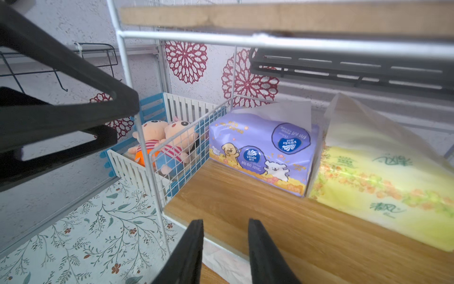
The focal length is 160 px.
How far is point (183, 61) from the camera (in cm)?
64.0
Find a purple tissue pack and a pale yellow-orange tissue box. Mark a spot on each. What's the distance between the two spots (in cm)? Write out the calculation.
Purple tissue pack: at (268, 149), depth ≈ 19.1 cm
Pale yellow-orange tissue box: at (383, 179), depth ≈ 14.4 cm
Offset across the image ≈ 9.5 cm
Depth offset = 19.1 - 14.4 = 4.7 cm
Total distance = √(offset across the image² + depth offset²) = √(9.5² + 4.7²) = 10.6 cm
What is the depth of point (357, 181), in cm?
15.2
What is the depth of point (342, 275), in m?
0.130
